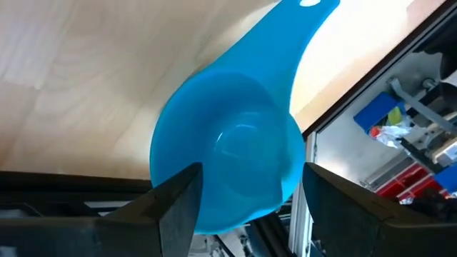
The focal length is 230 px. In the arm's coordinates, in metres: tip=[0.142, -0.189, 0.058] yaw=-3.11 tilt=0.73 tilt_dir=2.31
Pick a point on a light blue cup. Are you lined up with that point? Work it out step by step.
Light blue cup: pixel (226, 127)
Spot straight below the gripper: (210, 115)
Gap right in the picture ≈ 0.005 m
Gap up in the picture ≈ -0.006 m
Picture right, in the arm's axes = (cos(yaw), sin(yaw)) = (cos(-3.11), sin(-3.11)) = (-1.000, -0.032)
Picture up, in the arm's axes = (-sin(yaw), cos(yaw)) = (0.032, -1.000)
Move = gap right × picture right + gap up × picture up = 0.005 × (-1.000, -0.032) + (-0.006) × (0.032, -1.000) = (-0.005, 0.006) m
New position = tip + move = (0.142, -0.189) + (-0.005, 0.006) = (0.137, -0.183) m
Distance to move = √((-0.005)² + 0.006²) = 0.008 m
Lined up (within 0.02 m)? 0.008 < 0.02, so yes
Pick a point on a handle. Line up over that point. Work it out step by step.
Handle: pixel (264, 56)
Spot straight below the gripper: (210, 115)
Gap right in the picture ≈ 0.036 m
Gap up in the picture ≈ 0.026 m
Picture right, in the arm's axes = (cos(yaw), sin(yaw)) = (cos(-3.11), sin(-3.11)) = (-1.000, -0.032)
Picture up, in the arm's axes = (-sin(yaw), cos(yaw)) = (0.032, -1.000)
Move = gap right × picture right + gap up × picture up = 0.036 × (-1.000, -0.032) + 0.026 × (0.032, -1.000) = (-0.035, -0.027) m
New position = tip + move = (0.142, -0.189) + (-0.035, -0.027) = (0.107, -0.216) m
Distance to move = √((-0.035)² + (-0.027)²) = 0.044 m
Already lined up (within 0.02 m)? 0.044 ≥ 0.02, so no
